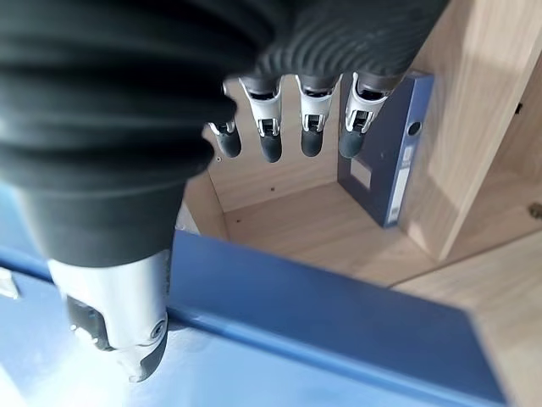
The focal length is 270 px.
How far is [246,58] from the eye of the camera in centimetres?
6.1

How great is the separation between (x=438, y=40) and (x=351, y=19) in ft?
1.491

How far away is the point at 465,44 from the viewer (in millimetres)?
354

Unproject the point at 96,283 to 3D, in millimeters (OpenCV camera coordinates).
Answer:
(-42, 18, 70)

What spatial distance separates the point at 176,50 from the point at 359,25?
0.154ft

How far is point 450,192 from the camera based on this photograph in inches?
17.31

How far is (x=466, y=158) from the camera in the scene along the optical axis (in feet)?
1.308

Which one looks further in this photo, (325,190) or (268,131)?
(325,190)

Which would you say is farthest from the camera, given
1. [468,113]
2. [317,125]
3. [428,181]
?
[428,181]

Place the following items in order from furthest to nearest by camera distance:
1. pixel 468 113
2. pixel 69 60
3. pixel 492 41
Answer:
1. pixel 468 113
2. pixel 492 41
3. pixel 69 60

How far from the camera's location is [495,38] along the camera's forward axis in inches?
12.44

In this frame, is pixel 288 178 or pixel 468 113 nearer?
pixel 468 113

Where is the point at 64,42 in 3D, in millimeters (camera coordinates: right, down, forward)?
(-28, -25, 39)

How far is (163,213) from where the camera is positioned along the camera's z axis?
67mm

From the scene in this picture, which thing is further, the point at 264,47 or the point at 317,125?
the point at 317,125

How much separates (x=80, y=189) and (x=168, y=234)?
1.03 inches

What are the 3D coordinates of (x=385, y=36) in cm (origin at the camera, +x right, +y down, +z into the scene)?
(3.4, -4.8, 7.1)

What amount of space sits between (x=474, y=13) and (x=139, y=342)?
1.615 ft

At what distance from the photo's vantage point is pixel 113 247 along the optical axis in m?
0.064

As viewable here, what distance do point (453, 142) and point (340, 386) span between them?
0.425 m

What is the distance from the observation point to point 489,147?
36.4cm

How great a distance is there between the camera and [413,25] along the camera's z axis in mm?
67

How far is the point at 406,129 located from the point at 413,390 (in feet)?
1.410
